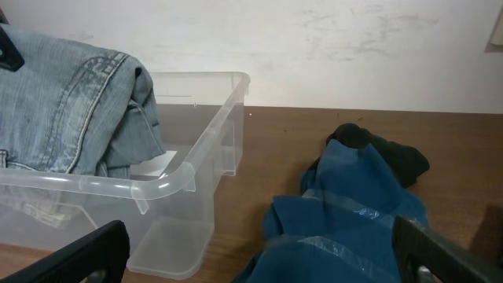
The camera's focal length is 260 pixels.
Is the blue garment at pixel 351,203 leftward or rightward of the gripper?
right

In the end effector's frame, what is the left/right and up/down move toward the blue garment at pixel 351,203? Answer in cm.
right 9.7 / down 8.5

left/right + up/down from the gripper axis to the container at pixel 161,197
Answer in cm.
left 6.2 / down 3.9

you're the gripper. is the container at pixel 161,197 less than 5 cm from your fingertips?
No

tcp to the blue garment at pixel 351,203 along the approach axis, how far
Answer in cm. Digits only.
12.6

